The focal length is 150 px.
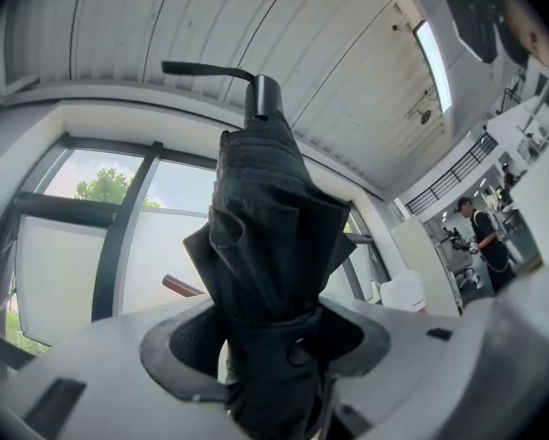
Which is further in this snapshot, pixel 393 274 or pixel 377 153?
pixel 377 153

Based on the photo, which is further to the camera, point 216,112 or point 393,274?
point 393,274

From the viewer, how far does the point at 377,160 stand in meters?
1.971

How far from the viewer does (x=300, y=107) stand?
1.183 metres

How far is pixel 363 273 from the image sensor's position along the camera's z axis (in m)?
1.517

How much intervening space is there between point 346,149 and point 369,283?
1658 mm

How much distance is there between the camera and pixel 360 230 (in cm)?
200.2

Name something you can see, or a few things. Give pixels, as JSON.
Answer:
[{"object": "umbrella", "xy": [267, 260]}]

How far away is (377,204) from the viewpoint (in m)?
2.164

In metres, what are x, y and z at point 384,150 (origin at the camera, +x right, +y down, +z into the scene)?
(1.644, -1.015, 1.814)

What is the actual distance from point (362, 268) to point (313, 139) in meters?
1.563

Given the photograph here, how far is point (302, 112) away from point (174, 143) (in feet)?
3.839

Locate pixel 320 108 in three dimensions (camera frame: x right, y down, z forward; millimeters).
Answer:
(465, -1087, 1219)

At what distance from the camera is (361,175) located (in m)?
2.151

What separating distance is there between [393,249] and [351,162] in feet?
4.280

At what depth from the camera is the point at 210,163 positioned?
1147 millimetres

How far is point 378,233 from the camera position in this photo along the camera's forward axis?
5.984 feet
